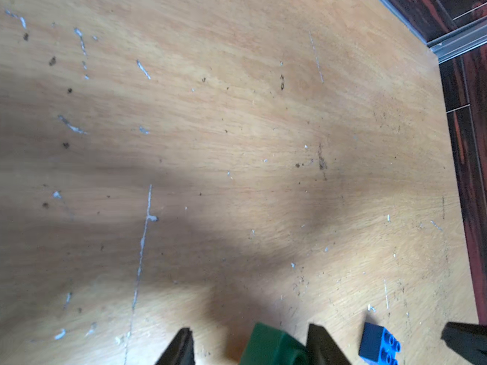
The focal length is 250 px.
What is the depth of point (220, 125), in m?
0.171
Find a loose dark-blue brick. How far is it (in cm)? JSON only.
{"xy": [380, 348], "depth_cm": 23.6}
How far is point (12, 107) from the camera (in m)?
0.106
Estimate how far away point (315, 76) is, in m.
0.254
